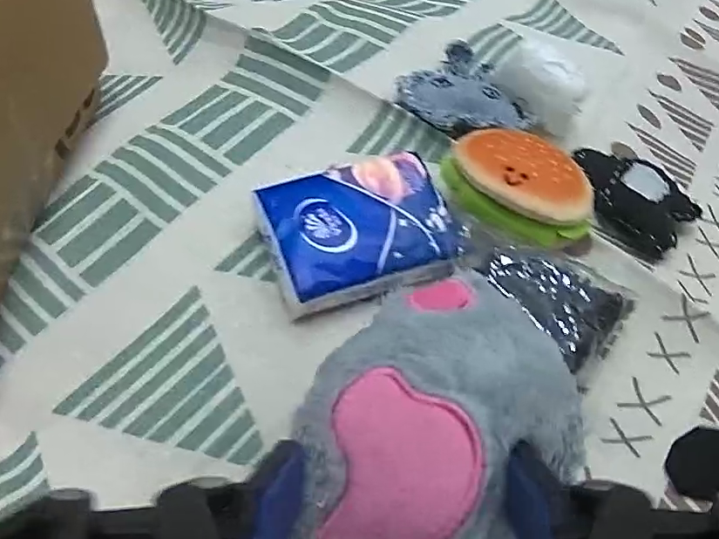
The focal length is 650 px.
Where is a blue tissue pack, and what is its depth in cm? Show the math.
Pixel: (350, 235)
Edge pixels: (271, 256), (445, 204)
Size in the image = √((445 − 271)² + (256 − 204)²) = 182 px
Real size ≈ 7.0 cm
Depth = focal length × real size / size in the image = 650 × 7.0 / 182 = 25.0 cm
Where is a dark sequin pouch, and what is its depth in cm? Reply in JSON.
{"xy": [558, 303], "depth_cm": 22.3}
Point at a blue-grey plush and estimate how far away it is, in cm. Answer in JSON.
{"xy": [458, 94], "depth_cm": 28.4}
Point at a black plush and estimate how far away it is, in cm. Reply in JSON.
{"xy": [640, 199], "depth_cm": 27.7}
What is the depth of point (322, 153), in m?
0.283
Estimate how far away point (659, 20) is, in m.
0.392
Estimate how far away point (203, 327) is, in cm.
22.8
